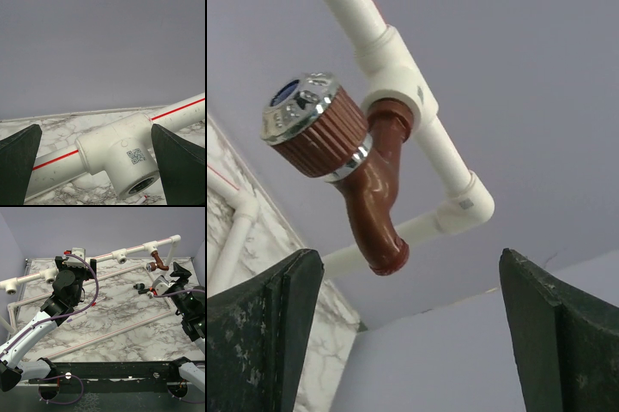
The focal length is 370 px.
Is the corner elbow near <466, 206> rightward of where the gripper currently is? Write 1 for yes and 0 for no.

1

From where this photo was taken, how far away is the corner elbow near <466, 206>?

30.8 centimeters.

